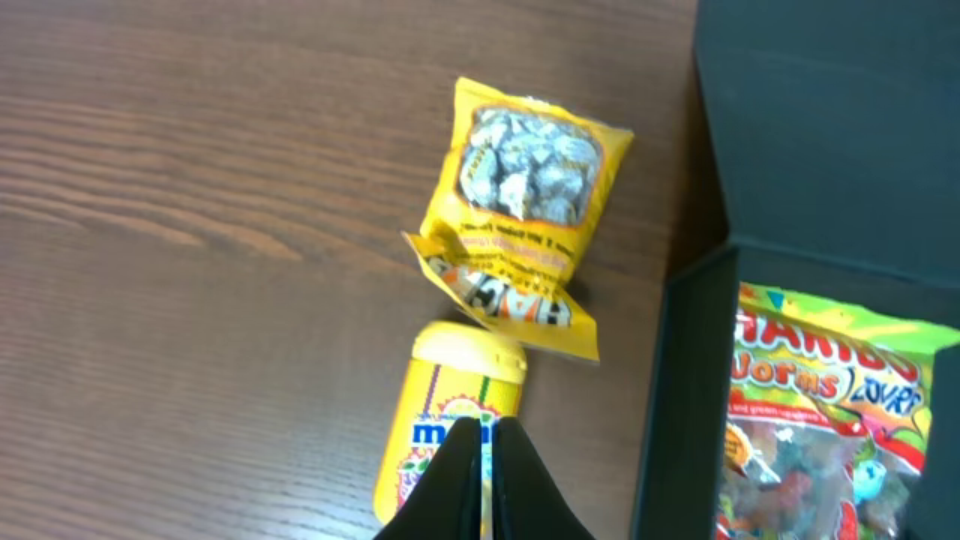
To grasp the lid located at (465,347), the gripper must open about 1.9 centimetres.
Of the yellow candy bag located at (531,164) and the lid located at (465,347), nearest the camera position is the lid.
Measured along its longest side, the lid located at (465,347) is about 5.2 centimetres.
